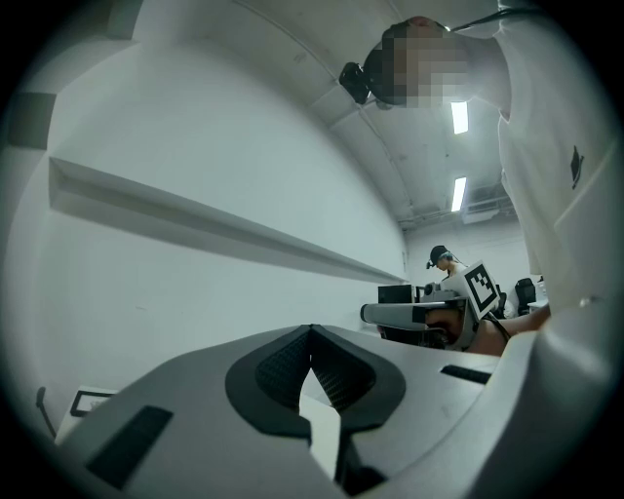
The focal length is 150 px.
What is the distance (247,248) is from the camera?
2.520 ft

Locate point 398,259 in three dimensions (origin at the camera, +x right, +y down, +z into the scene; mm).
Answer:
(1666, 191, 2614)

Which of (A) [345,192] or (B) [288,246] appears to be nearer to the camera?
(B) [288,246]

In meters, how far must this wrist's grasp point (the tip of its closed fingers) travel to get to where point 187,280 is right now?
0.706

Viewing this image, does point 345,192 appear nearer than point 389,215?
Yes

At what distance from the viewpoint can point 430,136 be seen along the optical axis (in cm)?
140.1

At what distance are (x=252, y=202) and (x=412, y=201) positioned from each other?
10.634ft

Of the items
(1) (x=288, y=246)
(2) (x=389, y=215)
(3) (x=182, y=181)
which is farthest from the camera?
(2) (x=389, y=215)

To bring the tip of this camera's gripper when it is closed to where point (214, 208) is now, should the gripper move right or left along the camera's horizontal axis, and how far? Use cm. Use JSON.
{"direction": "left", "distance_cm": 42.3}

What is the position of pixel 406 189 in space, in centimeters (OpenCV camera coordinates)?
(178.0, -115.7, 240.2)

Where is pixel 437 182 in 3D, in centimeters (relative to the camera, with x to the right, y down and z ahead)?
(235.3, -127.6, 212.6)

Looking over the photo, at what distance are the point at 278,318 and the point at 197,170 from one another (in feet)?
2.866

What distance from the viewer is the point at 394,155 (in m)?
1.827

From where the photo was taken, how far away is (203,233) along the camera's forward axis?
1.999ft

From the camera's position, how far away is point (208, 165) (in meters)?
0.519

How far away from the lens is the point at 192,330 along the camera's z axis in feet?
1.619

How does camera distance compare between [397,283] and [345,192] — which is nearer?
[345,192]

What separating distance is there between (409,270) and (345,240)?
3041 millimetres

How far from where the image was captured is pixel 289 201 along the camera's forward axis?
2.804 ft

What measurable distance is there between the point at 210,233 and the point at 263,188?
14.32 inches

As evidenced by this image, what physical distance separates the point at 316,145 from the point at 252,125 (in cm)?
67.3

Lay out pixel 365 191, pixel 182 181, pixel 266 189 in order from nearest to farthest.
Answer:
1. pixel 182 181
2. pixel 266 189
3. pixel 365 191

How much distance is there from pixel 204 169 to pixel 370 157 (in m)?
2.180

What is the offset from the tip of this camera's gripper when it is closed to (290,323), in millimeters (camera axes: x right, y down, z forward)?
(-153, 414, 760)

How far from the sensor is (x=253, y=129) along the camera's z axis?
72.3 centimetres

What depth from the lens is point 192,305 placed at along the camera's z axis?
0.521m

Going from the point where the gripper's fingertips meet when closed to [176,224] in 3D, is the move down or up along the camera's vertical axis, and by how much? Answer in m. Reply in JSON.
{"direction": "up", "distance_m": 0.169}
